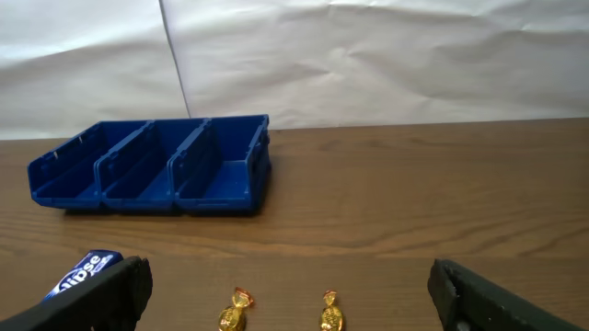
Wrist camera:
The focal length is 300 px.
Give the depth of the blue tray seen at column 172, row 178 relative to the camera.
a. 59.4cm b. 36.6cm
b
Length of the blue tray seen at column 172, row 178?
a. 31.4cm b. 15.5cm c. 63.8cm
a
